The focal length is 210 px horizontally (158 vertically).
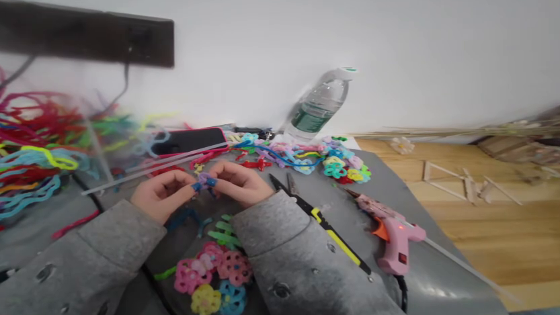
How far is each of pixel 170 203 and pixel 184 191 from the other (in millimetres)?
22

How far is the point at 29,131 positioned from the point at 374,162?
2.087 ft

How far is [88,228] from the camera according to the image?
0.194 m

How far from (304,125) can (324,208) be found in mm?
197

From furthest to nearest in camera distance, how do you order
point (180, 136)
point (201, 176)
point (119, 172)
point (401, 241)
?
point (180, 136) > point (401, 241) > point (119, 172) > point (201, 176)

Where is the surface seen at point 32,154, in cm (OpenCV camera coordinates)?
(-31.1, 0.1, 19.8)

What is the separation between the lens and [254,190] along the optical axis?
10.70 inches

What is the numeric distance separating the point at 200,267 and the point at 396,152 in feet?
1.795

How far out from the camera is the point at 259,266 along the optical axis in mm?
253

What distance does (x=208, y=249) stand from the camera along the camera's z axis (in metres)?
0.266

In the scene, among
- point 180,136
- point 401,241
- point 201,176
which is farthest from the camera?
point 180,136

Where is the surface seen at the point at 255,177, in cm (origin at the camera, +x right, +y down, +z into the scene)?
(-3.5, 3.5, 29.0)

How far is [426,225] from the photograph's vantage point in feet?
1.484

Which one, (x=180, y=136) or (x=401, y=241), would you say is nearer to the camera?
(x=401, y=241)

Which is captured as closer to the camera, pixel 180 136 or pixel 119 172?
pixel 119 172

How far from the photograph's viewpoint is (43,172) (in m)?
0.213

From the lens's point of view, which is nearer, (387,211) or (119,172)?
(119,172)

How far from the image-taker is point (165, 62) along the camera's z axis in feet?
0.849

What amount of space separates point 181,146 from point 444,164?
669 mm

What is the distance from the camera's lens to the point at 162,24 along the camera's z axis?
208 mm

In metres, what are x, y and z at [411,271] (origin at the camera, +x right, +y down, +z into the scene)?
(0.176, 0.212, 0.404)

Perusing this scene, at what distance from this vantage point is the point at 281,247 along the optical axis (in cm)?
25.3

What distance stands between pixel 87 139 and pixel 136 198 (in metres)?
0.172
